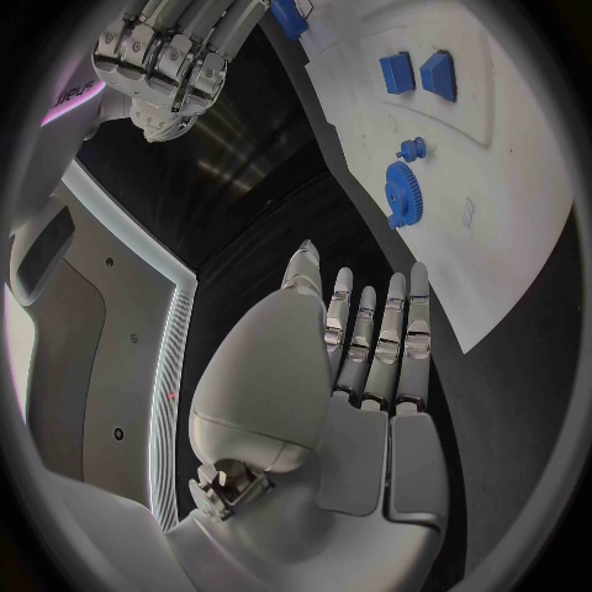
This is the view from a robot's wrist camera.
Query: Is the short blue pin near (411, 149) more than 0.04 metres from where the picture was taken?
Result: yes
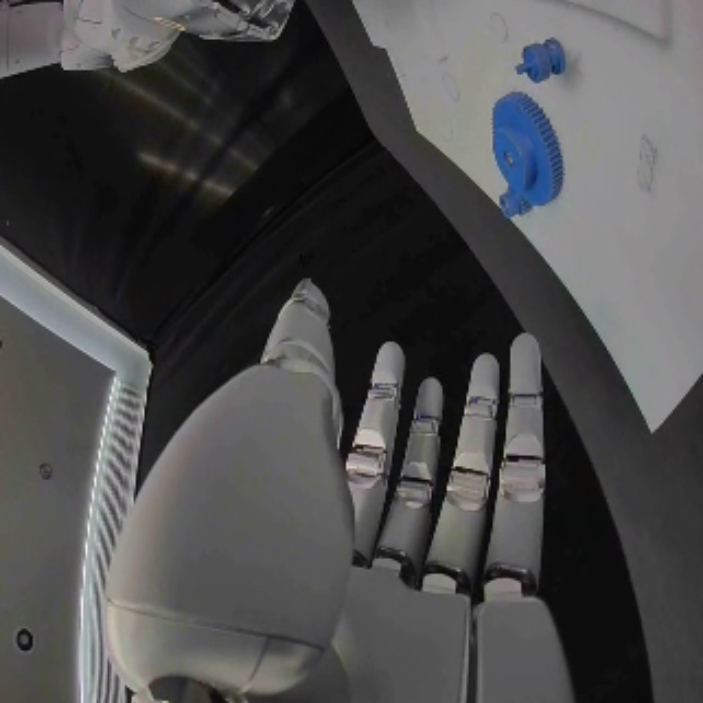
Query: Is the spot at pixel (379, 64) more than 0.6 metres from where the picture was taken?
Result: no
